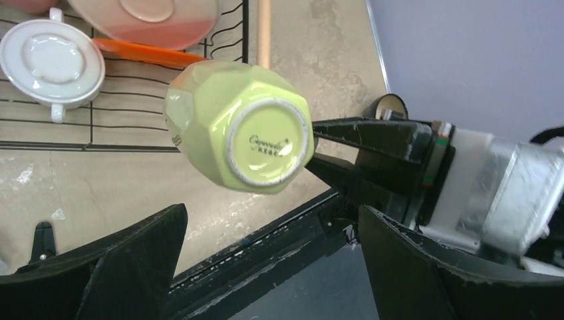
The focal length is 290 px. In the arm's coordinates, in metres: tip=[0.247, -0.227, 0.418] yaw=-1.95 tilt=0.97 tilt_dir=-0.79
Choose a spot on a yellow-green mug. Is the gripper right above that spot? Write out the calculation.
Yellow-green mug: at (237, 118)
Spot straight below the gripper: (161, 179)
Offset right in the picture ~ -0.019 m, after correcting for the viewing angle (in raw pixels, the point is right of the landing spot)
Offset up in the picture ~ 0.045 m
Picture right, in the arm's axes = (cos(yaw), sin(yaw)) = (cos(-1.95), sin(-1.95)) = (-0.370, -0.929)
Picture up, in the arm's axes = (-sin(yaw), cos(yaw)) = (0.929, -0.370)
Move = offset right * picture right + offset up * picture up = -0.019 * (-0.370, -0.929) + 0.045 * (0.929, -0.370) = (0.049, 0.001) m
Goal = tip + move = (0.247, -0.227) + (0.049, 0.001) = (0.296, -0.226) m
Distance to move = sqrt(0.049**2 + 0.001**2) = 0.049 m
Lined up (within 0.02 m)? 0.049 >= 0.02, so no
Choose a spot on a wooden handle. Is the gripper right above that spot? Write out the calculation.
Wooden handle: at (263, 26)
Spot straight below the gripper: (161, 179)
Offset right in the picture ~ 0.095 m
Offset up in the picture ~ 0.208 m
Picture right, in the arm's axes = (cos(yaw), sin(yaw)) = (cos(-1.95), sin(-1.95)) = (-0.370, -0.929)
Picture up, in the arm's axes = (-sin(yaw), cos(yaw)) = (0.929, -0.370)
Move = offset right * picture right + offset up * picture up = 0.095 * (-0.370, -0.929) + 0.208 * (0.929, -0.370) = (0.158, -0.165) m
Goal = tip + move = (0.247, -0.227) + (0.158, -0.165) = (0.405, -0.392) m
Distance to move = sqrt(0.158**2 + (-0.165)**2) = 0.228 m
Lined up (within 0.02 m)? 0.228 >= 0.02, so no
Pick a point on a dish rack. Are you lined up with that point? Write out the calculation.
Dish rack: at (116, 125)
Spot straight below the gripper: (161, 179)
Offset right in the picture ~ -0.070 m
Offset up in the picture ~ 0.088 m
Picture right, in the arm's axes = (cos(yaw), sin(yaw)) = (cos(-1.95), sin(-1.95)) = (-0.370, -0.929)
Picture up, in the arm's axes = (-sin(yaw), cos(yaw)) = (0.929, -0.370)
Move = offset right * picture right + offset up * picture up = -0.070 * (-0.370, -0.929) + 0.088 * (0.929, -0.370) = (0.108, 0.032) m
Goal = tip + move = (0.247, -0.227) + (0.108, 0.032) = (0.355, -0.195) m
Distance to move = sqrt(0.108**2 + 0.032**2) = 0.113 m
Lined up (within 0.02 m)? 0.113 >= 0.02, so no
